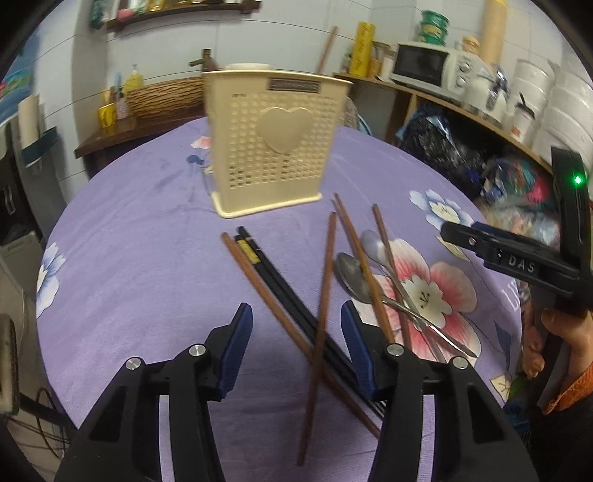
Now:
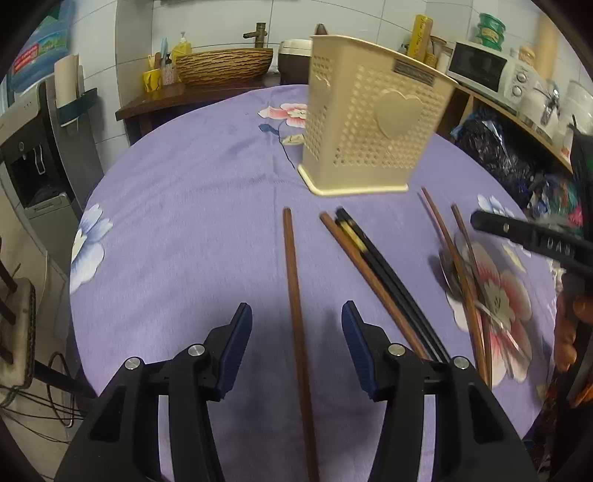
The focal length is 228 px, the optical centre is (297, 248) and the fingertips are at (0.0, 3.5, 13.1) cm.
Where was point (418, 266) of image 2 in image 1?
[319, 271]
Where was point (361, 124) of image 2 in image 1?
[248, 146]
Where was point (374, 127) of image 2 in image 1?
[262, 146]
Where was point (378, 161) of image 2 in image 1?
[276, 177]
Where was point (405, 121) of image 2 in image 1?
[295, 133]
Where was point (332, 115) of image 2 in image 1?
[218, 144]
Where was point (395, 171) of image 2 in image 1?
[300, 183]
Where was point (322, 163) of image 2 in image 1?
[221, 188]
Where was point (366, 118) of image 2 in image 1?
[251, 139]
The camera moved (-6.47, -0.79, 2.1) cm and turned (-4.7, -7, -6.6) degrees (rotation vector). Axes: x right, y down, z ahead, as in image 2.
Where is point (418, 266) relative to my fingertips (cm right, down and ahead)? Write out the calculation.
Match in image 1: (319, 271)
Lens distortion: too large to triangulate
Depth ~ 18.0 cm
Right of the camera ~ 10.7 cm
Down from the camera ~ 1.5 cm
From the fingertips = (right, down, depth) - fingertips = (10.7, 1.5, 18.0) - (0.0, 3.5, 13.1) = (10.7, -2.0, 4.9) cm
Would the fingertips close on that exact spot? no
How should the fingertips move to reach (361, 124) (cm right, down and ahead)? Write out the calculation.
Match in image 1: (248, 146)
Lens distortion: too large to triangulate
Depth ~ 16.9 cm
Right of the camera ~ 5.5 cm
Down from the camera ~ -10.6 cm
From the fingertips = (right, down, depth) - fingertips = (5.5, -10.6, 16.9) - (0.0, 3.5, 13.1) = (5.5, -14.1, 3.8) cm
Would the fingertips close on that exact spot? no
